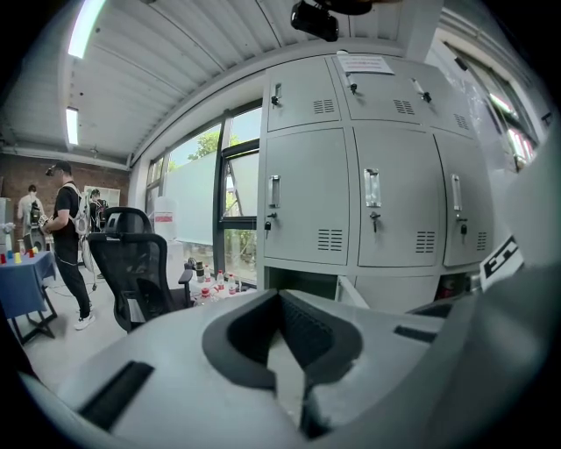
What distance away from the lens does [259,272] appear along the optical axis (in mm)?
442

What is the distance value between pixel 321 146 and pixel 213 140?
191.1cm

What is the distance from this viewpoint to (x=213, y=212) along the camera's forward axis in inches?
55.37

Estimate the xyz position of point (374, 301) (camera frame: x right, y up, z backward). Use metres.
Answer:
(0.285, -0.225, -0.309)

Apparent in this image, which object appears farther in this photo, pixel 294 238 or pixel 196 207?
pixel 196 207

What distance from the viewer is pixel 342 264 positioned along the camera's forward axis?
34.6 centimetres

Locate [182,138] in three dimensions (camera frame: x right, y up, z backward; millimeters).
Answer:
(-1759, 1609, -1846)

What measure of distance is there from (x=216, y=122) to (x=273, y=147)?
188.4cm

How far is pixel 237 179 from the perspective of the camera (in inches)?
57.98

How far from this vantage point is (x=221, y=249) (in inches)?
56.68

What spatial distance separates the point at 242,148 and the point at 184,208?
1.332 m

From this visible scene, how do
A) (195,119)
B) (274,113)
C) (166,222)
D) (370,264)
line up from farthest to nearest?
(195,119)
(166,222)
(274,113)
(370,264)

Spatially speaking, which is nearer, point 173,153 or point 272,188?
point 272,188

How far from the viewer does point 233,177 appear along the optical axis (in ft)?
4.860

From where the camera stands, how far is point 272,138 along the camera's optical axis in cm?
41.7

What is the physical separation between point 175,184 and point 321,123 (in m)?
2.543

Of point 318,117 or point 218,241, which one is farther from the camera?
point 218,241

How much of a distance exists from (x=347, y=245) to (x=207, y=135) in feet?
7.696

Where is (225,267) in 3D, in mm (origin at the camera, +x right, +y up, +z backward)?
(-638, -512, -1492)

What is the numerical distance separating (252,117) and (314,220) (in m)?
1.741

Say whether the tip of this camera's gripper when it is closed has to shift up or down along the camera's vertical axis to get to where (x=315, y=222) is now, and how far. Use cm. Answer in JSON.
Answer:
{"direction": "up", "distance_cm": 6.3}

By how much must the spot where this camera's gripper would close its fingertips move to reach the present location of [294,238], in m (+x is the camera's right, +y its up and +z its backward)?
(0.041, 0.013, -0.286)

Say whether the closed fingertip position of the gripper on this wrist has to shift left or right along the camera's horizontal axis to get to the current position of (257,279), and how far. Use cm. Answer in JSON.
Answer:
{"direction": "left", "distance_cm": 8.3}

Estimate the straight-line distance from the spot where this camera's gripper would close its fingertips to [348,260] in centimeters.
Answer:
30.0

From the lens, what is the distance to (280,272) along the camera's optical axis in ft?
1.619

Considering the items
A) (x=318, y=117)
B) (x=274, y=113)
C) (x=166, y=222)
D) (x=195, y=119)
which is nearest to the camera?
(x=318, y=117)

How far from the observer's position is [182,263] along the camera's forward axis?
48.11 inches
